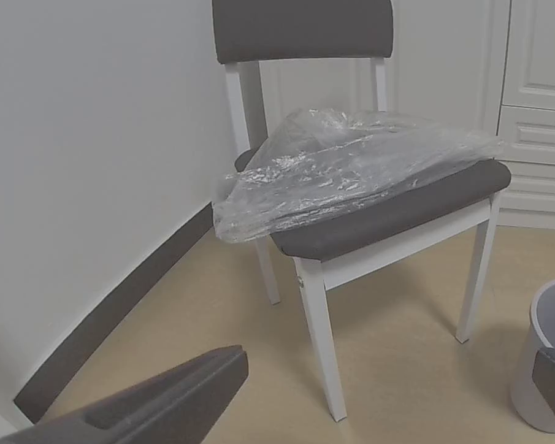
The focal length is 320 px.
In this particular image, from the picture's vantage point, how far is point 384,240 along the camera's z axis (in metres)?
0.38

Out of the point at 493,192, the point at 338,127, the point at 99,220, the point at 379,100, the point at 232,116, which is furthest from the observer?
the point at 99,220

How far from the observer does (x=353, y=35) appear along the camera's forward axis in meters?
0.59

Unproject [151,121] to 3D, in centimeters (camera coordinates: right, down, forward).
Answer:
(-39.1, -29.0, 94.9)

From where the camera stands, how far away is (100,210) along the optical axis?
0.84 m

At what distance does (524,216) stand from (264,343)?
3.078ft

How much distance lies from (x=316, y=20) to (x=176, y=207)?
0.76 meters

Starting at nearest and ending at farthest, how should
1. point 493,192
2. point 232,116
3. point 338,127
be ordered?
1. point 493,192
2. point 338,127
3. point 232,116

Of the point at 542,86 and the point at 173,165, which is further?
the point at 173,165

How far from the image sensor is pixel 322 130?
489 millimetres

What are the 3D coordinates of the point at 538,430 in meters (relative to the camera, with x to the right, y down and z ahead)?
(0.446, 0.418, 0.400)

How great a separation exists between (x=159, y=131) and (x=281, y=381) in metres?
0.78

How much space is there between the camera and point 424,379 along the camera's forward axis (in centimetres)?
57.9

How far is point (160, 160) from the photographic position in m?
1.01

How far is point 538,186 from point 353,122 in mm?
765

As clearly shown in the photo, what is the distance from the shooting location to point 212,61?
3.703 feet

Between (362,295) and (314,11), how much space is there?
2.268ft

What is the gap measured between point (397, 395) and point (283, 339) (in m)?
0.30

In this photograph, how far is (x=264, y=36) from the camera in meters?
0.55

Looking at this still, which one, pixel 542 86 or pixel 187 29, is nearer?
pixel 542 86

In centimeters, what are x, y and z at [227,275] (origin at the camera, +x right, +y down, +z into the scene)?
(-15.5, 16.3, 101.0)

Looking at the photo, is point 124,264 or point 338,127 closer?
point 338,127

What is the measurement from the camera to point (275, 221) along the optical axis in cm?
33.5
